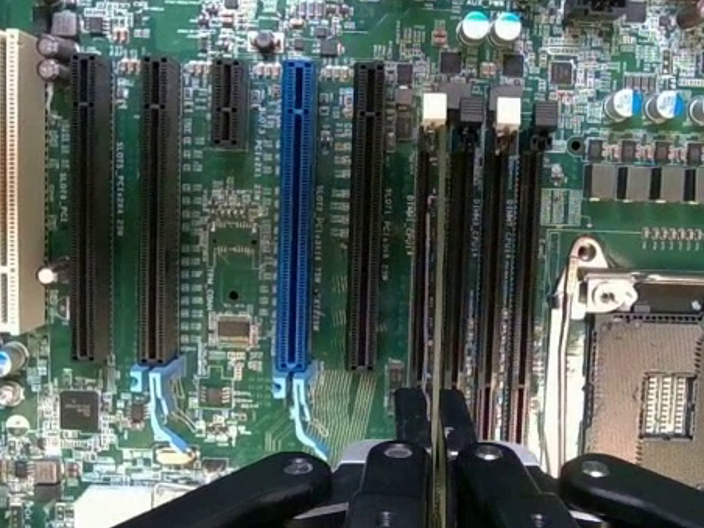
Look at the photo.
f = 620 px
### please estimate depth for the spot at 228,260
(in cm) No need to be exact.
Approx. 19 centimetres

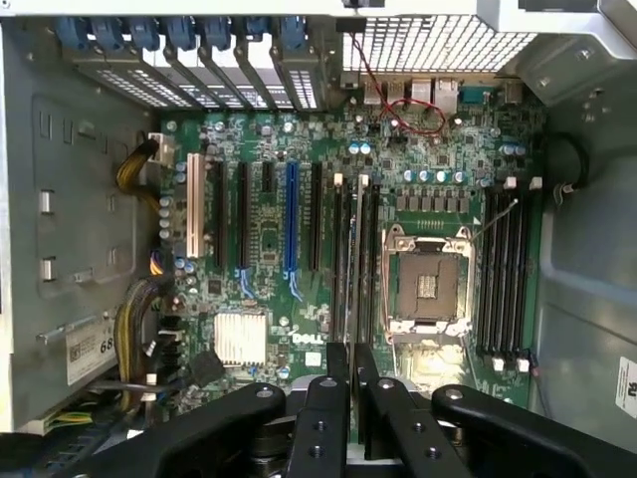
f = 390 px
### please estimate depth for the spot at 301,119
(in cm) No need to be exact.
Approx. 33 centimetres

